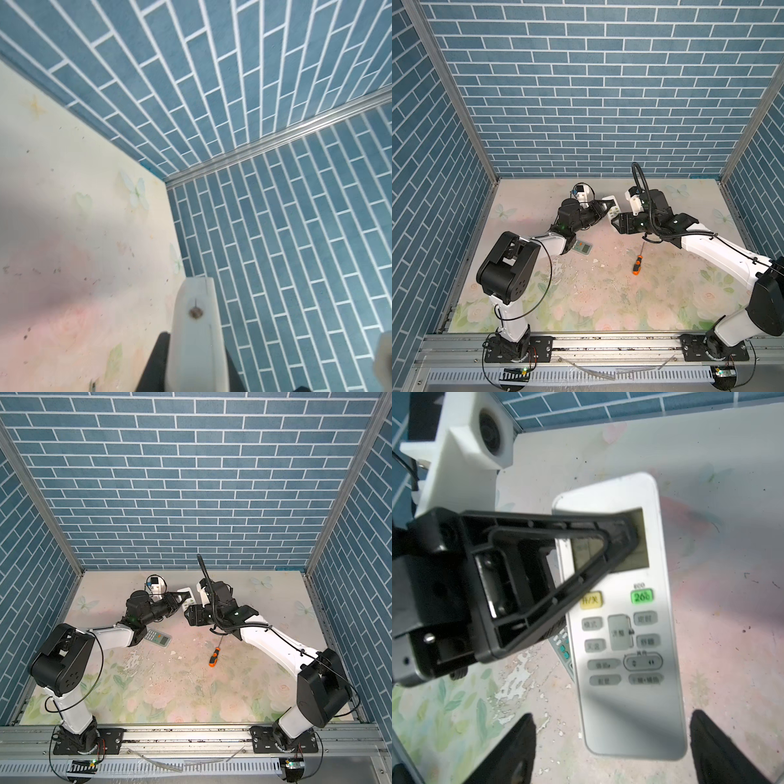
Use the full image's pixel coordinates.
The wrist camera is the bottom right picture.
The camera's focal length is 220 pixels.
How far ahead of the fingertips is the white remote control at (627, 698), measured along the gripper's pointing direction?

Approx. 0.012 m

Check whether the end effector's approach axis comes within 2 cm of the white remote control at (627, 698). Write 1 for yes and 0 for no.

1

